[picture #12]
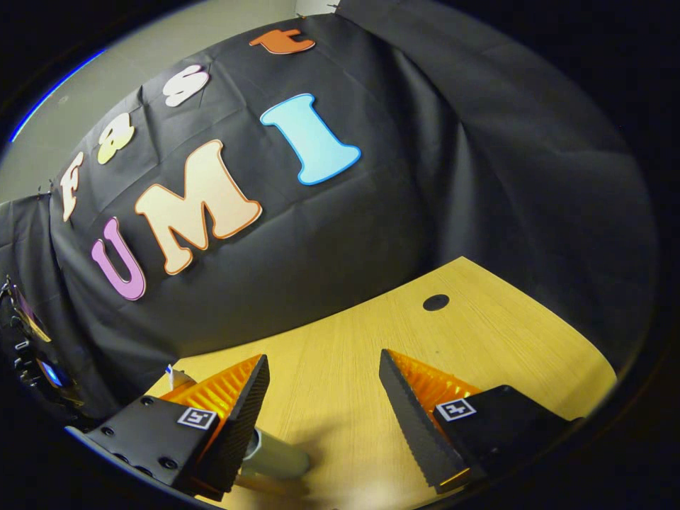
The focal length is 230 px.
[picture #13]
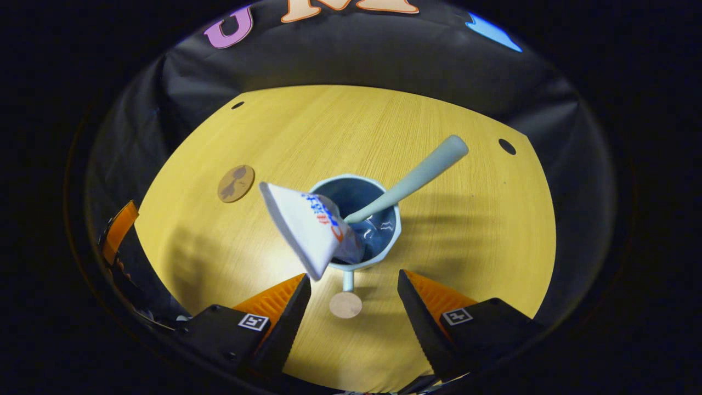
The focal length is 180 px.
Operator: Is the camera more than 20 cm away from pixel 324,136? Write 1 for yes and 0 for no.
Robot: 1
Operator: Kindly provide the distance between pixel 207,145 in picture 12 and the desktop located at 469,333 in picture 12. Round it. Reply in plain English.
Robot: The vector from pixel 207,145 in picture 12 to the desktop located at 469,333 in picture 12 has a length of 76 cm.
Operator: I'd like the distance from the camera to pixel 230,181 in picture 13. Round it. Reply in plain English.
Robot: The image puts pixel 230,181 in picture 13 at a depth of 26 cm.
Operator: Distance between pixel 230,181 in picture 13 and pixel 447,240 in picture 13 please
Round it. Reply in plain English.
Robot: The distance separating pixel 230,181 in picture 13 and pixel 447,240 in picture 13 is roughly 35 cm.
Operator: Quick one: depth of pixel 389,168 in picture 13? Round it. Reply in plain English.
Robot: In camera coordinates, pixel 389,168 in picture 13 has a depth of 25 cm.
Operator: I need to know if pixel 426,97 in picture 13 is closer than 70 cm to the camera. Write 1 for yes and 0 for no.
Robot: 1
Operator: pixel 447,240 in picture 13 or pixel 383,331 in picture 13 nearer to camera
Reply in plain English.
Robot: Comparing pixel 447,240 in picture 13 and pixel 383,331 in picture 13, the smaller distance from the camera belongs to pixel 383,331 in picture 13.
